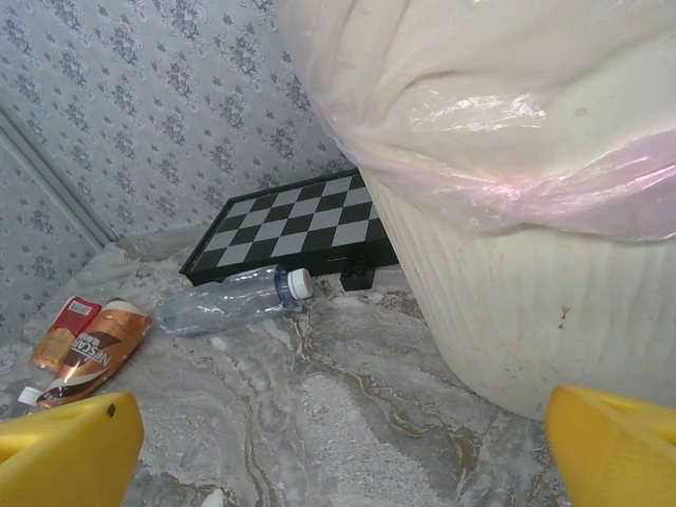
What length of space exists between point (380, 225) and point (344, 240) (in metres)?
0.044

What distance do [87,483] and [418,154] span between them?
0.485 ft

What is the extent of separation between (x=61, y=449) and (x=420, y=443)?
0.278m

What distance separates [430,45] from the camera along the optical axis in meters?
0.132

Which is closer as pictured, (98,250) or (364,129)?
(364,129)

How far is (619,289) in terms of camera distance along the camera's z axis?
7.06 inches

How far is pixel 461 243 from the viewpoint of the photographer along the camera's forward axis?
196mm

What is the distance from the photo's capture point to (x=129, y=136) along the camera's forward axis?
688 millimetres

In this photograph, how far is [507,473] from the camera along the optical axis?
0.874ft

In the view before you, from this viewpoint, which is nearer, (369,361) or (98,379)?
(369,361)

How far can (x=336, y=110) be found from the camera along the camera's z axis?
193 mm

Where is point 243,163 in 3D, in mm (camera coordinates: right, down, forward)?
(-154, -146, 662)

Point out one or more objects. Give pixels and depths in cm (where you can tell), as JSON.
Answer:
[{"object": "tabletop", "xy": [349, 412], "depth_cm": 34.3}, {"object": "white-capped clear bottle", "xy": [227, 299]}, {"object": "checkerboard", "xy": [296, 227], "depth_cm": 52.8}]

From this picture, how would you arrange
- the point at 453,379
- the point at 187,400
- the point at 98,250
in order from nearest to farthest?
the point at 453,379 → the point at 187,400 → the point at 98,250

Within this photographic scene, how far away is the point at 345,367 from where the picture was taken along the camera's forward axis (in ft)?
1.247

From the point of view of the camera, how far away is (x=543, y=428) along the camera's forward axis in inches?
11.03

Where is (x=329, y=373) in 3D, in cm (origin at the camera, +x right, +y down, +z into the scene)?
(-1.0, 11.0, 38.1)

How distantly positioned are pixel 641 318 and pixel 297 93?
49.0cm
